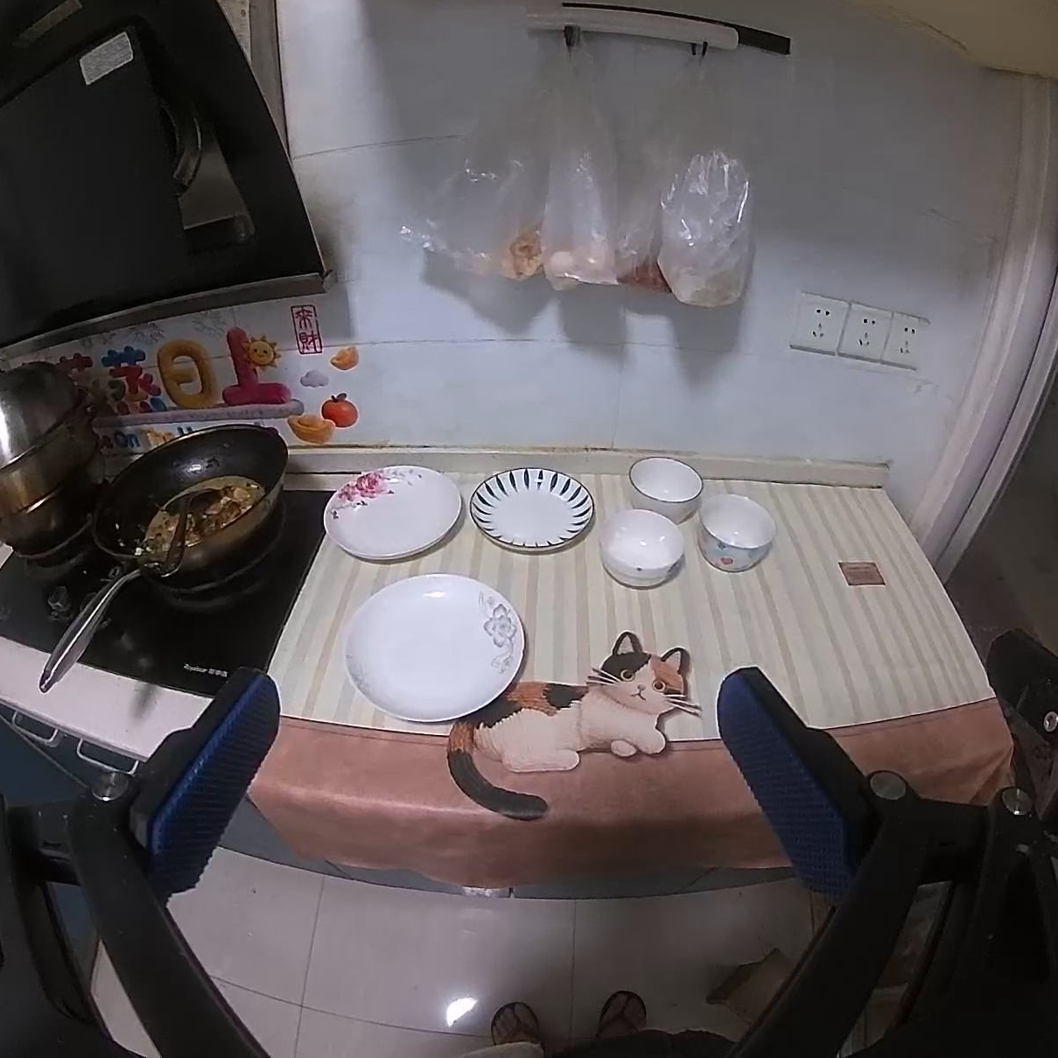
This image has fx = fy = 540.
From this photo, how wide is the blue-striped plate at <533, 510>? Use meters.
Around 0.190 m, I'd say.
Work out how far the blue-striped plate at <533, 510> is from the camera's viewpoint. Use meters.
Roughly 0.836 m from the viewpoint.
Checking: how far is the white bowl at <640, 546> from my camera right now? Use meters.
It's about 0.741 m away.
